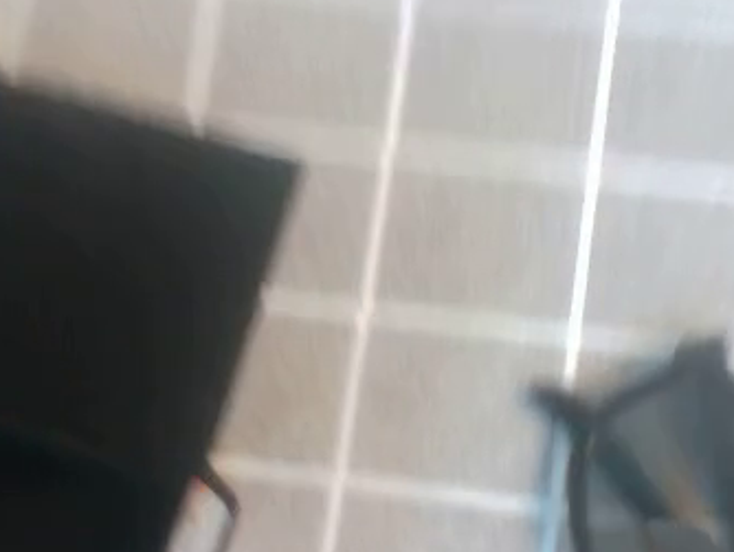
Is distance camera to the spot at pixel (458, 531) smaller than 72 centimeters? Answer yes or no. Yes
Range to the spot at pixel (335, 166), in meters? 0.335 meters
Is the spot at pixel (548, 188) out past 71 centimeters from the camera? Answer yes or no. No
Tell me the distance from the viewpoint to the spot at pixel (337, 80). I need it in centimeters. 34.3 centimeters
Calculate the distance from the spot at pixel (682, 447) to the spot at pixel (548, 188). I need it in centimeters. 7.2 centimeters
